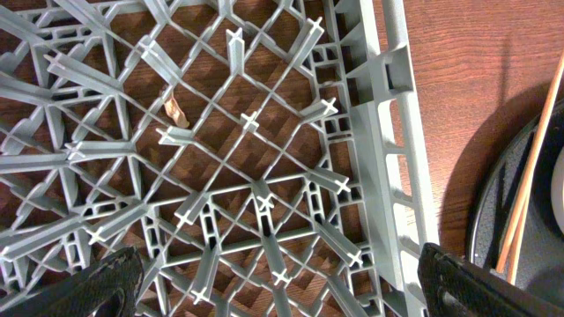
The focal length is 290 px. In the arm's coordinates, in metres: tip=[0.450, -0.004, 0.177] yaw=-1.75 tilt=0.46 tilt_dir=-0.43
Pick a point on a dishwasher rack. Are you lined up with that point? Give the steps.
Dishwasher rack: at (387, 132)
Going straight down, the gripper lands at: (261, 200)
Error right in the image ≈ 0.099 m
Error up in the image ≈ 0.054 m
Image right, in the arm's axes = (cos(yaw), sin(yaw)) = (cos(-1.75), sin(-1.75)) = (-0.178, -0.984)
Image up, in the arm's axes = (-sin(yaw), cos(yaw)) = (0.984, -0.178)
Move = error right × image right + error up × image up = 0.099 × (-0.178, -0.984) + 0.054 × (0.984, -0.178) = (0.036, -0.107) m
New position = tip + move = (0.450, -0.004) + (0.036, -0.107) = (0.486, -0.111) m
Distance to move = √(0.036² + (-0.107)²) = 0.113 m
Lined up (within 0.02 m)? 0.113 ≥ 0.02, so no
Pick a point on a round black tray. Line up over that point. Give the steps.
Round black tray: at (491, 230)
Going straight down, the gripper lands at: (261, 200)
Error right in the image ≈ 0.253 m
Error up in the image ≈ -0.043 m
Image right, in the arm's axes = (cos(yaw), sin(yaw)) = (cos(-1.75), sin(-1.75)) = (-0.178, -0.984)
Image up, in the arm's axes = (-sin(yaw), cos(yaw)) = (0.984, -0.178)
Move = error right × image right + error up × image up = 0.253 × (-0.178, -0.984) + (-0.043) × (0.984, -0.178) = (-0.087, -0.241) m
New position = tip + move = (0.450, -0.004) + (-0.087, -0.241) = (0.363, -0.245) m
Distance to move = √((-0.087)² + (-0.241)²) = 0.256 m
Lined up before the move (within 0.02 m)? 0.256 ≥ 0.02, so no
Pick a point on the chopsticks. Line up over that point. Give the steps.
Chopsticks: at (531, 163)
Going straight down, the gripper lands at: (261, 200)
Error right in the image ≈ 0.282 m
Error up in the image ≈ 0.031 m
Image right, in the arm's axes = (cos(yaw), sin(yaw)) = (cos(-1.75), sin(-1.75)) = (-0.178, -0.984)
Image up, in the arm's axes = (-sin(yaw), cos(yaw)) = (0.984, -0.178)
Move = error right × image right + error up × image up = 0.282 × (-0.178, -0.984) + 0.031 × (0.984, -0.178) = (-0.020, -0.283) m
New position = tip + move = (0.450, -0.004) + (-0.020, -0.283) = (0.430, -0.287) m
Distance to move = √((-0.020)² + (-0.283)²) = 0.284 m
Lined up before the move (within 0.02 m)? 0.284 ≥ 0.02, so no
